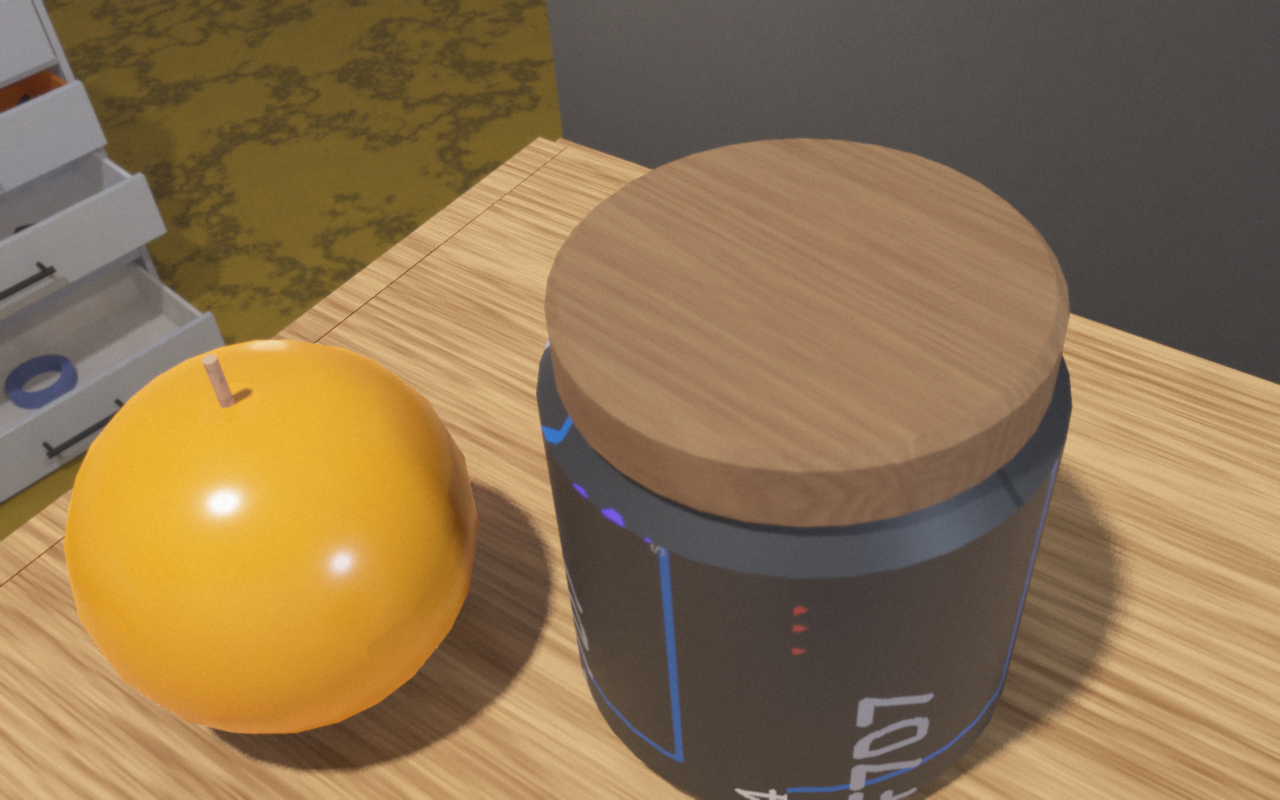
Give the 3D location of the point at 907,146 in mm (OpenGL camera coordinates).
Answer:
(231, 219, -1065)

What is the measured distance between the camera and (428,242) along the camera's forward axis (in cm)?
36.0

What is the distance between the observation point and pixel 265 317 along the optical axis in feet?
7.25

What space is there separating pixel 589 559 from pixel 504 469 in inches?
3.91

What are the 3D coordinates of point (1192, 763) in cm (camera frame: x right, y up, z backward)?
(10.2, -6.7, -22.8)

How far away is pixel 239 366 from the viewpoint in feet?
0.73

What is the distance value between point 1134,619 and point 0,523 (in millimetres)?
1966

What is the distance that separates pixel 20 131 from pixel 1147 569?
6.301 ft

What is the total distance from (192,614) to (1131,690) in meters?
0.17

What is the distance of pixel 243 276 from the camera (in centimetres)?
230.3

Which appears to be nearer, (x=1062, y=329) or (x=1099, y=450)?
(x=1062, y=329)

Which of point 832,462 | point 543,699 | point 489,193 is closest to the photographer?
point 832,462

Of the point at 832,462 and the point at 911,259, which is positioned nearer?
the point at 832,462

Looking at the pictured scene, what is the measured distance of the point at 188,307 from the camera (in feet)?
6.83

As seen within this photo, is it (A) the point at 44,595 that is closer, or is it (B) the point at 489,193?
(A) the point at 44,595

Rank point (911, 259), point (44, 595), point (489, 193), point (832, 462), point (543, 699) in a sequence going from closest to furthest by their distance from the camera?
point (832, 462) < point (911, 259) < point (543, 699) < point (44, 595) < point (489, 193)

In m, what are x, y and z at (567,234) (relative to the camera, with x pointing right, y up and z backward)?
(-0.021, 0.048, -0.359)

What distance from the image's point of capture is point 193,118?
8.976 feet

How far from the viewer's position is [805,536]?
171 mm

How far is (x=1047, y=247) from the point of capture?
0.19 metres

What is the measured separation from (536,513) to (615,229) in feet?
0.33

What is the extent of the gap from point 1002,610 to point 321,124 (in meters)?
2.67

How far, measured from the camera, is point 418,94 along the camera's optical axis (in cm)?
274.9
